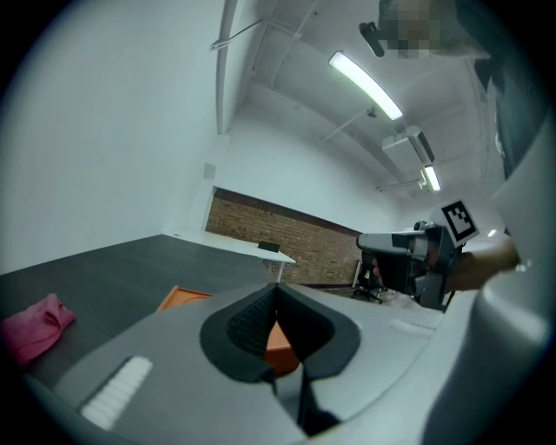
Input: Give me the difference in range between the spot at pixel column 350, row 149 and the spot at pixel column 226, row 142, the first being farther. Answer in cm.
Output: 75 cm
